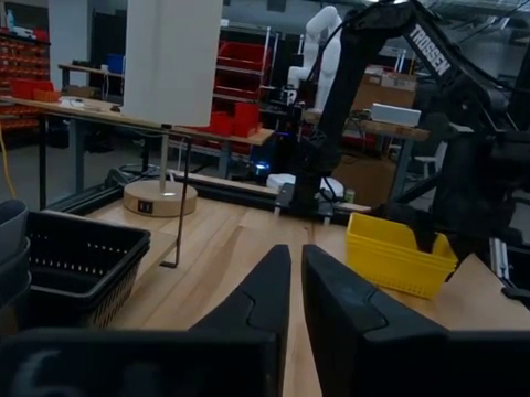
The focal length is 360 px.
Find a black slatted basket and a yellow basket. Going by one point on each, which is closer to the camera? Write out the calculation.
Black slatted basket: at (86, 253), depth ≈ 32.9 cm
Yellow basket: at (409, 270), depth ≈ 52.5 cm
Compare the depths: 32.9 < 52.5
Closer to the camera: black slatted basket
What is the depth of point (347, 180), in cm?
254.7
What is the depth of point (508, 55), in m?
4.327
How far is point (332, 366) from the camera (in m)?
0.076
